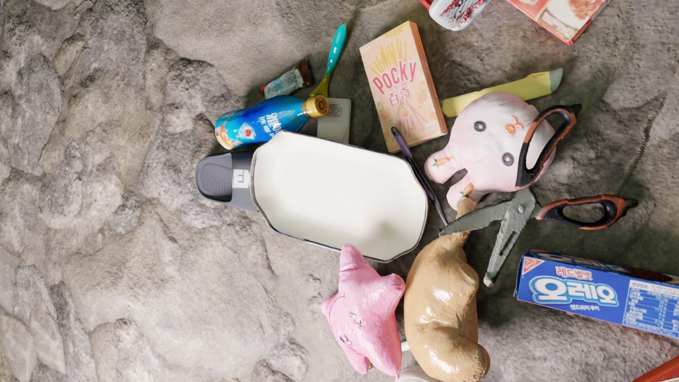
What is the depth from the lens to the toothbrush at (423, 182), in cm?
64.5
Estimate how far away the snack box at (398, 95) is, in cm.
66.1
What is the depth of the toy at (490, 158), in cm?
59.8
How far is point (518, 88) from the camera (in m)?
0.598
